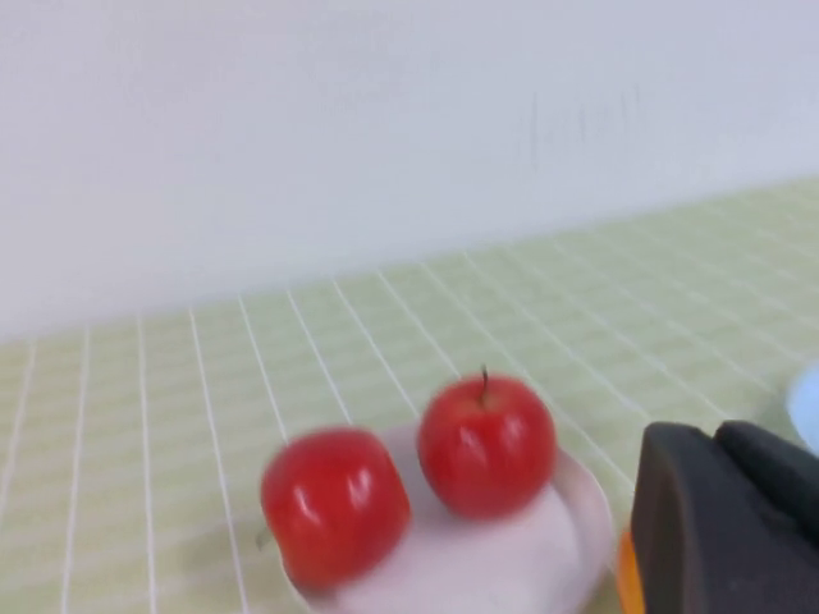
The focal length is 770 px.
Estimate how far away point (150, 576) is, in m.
0.445
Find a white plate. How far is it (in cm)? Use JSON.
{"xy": [539, 562], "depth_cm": 42.1}
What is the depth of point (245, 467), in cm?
52.4
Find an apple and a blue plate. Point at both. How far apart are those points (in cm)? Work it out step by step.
Apple: pixel (488, 440), depth ≈ 41.3 cm
Blue plate: pixel (803, 395), depth ≈ 51.8 cm
Offset across the image ≈ 22.0 cm
Depth offset = 51.8 - 41.3 = 10.5 cm
Straight-line distance = sqrt(offset across the image^2 + depth offset^2) = sqrt(22.0^2 + 10.5^2) = 24.4 cm
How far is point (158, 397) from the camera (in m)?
0.615
